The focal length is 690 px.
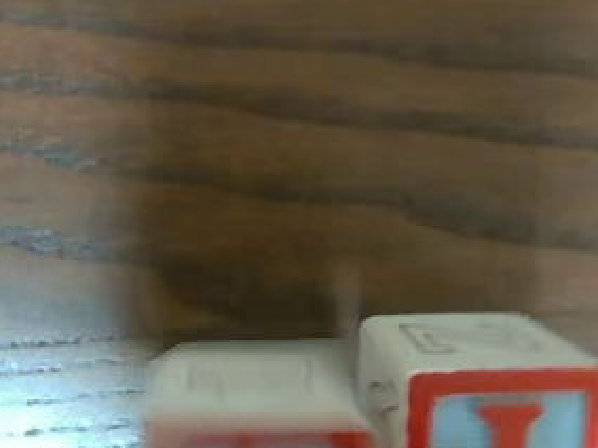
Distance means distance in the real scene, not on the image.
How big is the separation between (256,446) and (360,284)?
1.73 inches

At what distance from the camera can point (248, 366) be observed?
0.357 ft

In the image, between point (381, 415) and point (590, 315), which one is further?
point (590, 315)

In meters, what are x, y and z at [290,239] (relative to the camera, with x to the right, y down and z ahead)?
(-0.002, 0.003, 0.118)

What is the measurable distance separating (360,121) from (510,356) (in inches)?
1.79

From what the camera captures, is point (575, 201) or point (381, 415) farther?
point (575, 201)

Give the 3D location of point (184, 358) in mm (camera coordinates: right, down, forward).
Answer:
(-19, 22, 112)

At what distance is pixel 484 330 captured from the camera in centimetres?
11.2

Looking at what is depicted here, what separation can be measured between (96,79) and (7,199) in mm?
25

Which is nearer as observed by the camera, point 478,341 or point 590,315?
point 478,341

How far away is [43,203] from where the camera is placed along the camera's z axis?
0.369 ft

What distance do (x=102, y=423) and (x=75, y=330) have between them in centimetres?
1.8

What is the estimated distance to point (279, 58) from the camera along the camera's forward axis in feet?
0.376

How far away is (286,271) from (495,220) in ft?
0.124

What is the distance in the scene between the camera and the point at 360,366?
11.9 centimetres

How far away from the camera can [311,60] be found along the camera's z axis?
115 millimetres

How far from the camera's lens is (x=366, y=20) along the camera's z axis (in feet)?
0.379

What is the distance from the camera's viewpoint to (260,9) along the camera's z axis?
0.113 m

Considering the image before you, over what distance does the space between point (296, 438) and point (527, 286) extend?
60mm

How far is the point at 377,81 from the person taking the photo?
0.384 feet

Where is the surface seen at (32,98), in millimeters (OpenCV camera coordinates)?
(-43, -20, 110)
